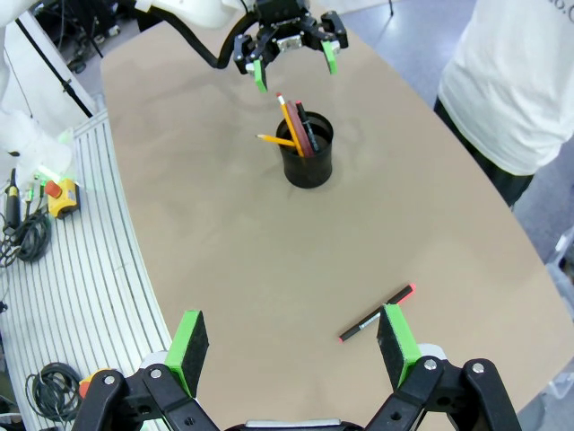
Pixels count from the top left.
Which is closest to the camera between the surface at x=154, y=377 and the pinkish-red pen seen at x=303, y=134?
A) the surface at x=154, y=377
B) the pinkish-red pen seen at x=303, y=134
A
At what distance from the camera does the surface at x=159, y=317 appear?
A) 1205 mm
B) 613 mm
B
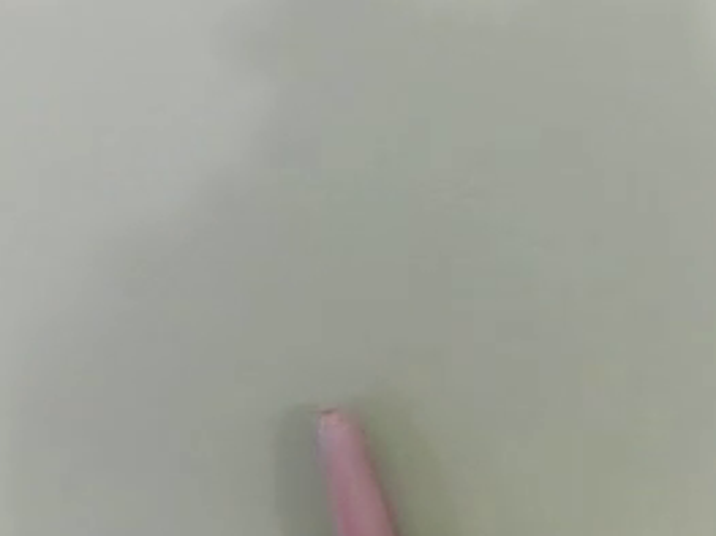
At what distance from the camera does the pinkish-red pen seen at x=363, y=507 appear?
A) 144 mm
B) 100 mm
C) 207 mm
A
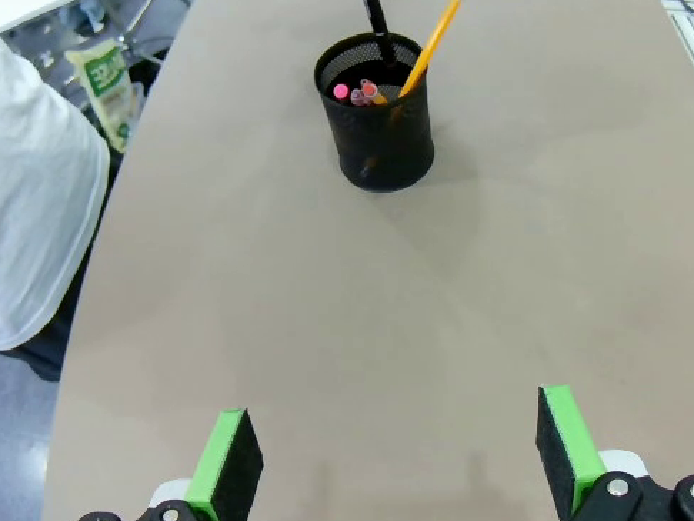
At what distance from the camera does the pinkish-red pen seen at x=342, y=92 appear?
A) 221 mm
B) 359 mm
B
